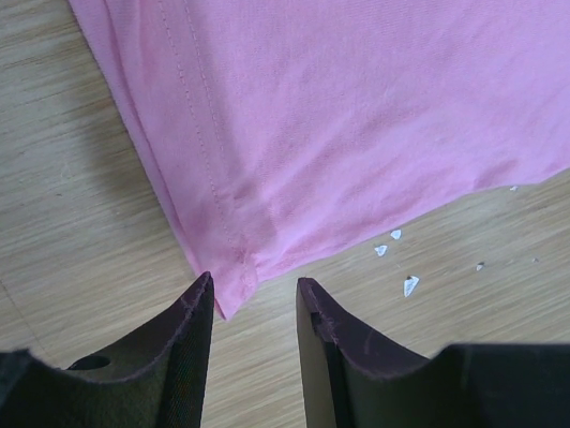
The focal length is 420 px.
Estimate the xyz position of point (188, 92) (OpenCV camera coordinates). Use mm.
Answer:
(-30, -37, 128)

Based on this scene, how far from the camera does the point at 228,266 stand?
17.2 cm

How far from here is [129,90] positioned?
0.122 metres

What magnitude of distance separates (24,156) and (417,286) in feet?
0.650

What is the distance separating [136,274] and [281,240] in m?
0.059

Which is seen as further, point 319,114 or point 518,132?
point 518,132

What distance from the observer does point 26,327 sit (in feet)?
0.516

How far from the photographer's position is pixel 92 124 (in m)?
0.123

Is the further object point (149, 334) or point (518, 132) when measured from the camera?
point (518, 132)

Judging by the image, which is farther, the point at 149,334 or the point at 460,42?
the point at 460,42

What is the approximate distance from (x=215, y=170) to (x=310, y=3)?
6.0 centimetres

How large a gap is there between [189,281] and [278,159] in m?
0.064

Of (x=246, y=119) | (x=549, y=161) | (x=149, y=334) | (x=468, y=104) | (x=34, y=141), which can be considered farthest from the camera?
(x=549, y=161)

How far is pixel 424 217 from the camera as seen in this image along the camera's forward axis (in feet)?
0.663

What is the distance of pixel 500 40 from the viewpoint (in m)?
0.158

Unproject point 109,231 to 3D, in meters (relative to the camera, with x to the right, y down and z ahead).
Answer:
(-0.062, 0.006, 0.146)

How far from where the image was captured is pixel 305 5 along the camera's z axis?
12.6cm

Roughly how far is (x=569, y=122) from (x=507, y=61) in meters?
0.056

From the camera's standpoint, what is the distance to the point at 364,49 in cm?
14.1

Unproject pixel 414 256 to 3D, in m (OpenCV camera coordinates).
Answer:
(0.066, 0.022, 0.217)

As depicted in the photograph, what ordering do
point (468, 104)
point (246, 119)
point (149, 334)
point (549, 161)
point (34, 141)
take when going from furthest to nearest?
point (549, 161) → point (468, 104) → point (246, 119) → point (34, 141) → point (149, 334)

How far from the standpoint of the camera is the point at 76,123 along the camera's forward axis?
122mm

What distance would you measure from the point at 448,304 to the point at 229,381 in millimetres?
140
